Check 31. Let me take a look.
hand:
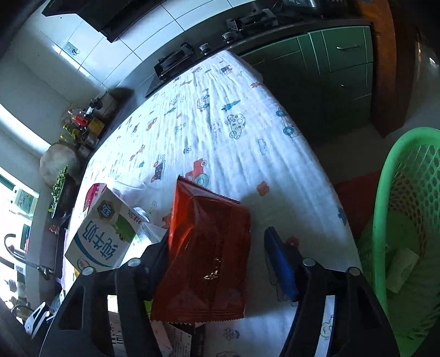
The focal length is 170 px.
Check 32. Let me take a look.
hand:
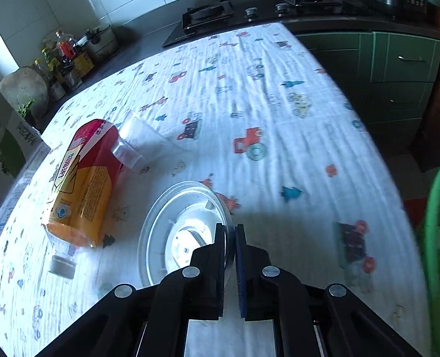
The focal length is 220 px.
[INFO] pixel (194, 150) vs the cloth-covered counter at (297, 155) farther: pixel (194, 150)
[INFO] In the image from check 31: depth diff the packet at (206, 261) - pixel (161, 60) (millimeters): -573
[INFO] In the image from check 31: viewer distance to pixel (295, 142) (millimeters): 152
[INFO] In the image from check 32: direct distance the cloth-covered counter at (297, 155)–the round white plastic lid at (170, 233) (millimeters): 129
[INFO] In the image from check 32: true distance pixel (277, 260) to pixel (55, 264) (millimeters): 192
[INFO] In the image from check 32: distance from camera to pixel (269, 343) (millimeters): 110
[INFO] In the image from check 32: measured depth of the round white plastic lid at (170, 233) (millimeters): 158
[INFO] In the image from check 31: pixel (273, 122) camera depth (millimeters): 177
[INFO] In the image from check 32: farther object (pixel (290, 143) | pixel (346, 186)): pixel (290, 143)
